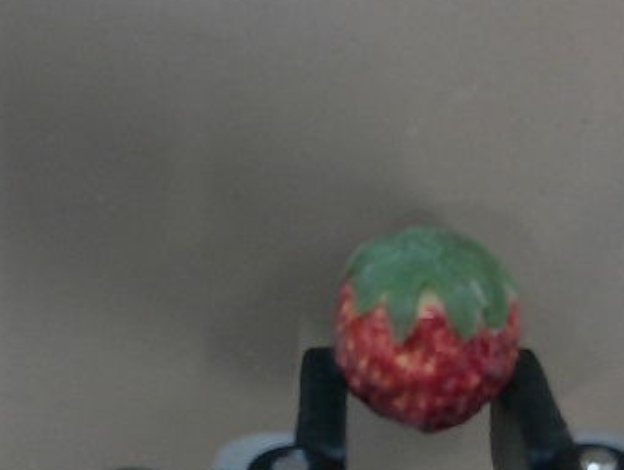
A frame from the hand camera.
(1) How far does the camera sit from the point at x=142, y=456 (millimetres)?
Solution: I'd say 174 millimetres.
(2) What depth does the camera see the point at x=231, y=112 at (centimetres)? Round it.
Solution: Close to 14 centimetres.
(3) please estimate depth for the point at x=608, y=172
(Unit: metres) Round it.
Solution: I'd estimate 0.14 metres.
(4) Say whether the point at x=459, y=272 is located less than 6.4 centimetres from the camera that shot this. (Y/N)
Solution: N
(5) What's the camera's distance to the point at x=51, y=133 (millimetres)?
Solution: Around 150 millimetres.
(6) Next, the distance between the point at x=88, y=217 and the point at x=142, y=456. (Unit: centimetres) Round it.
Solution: ~5 centimetres
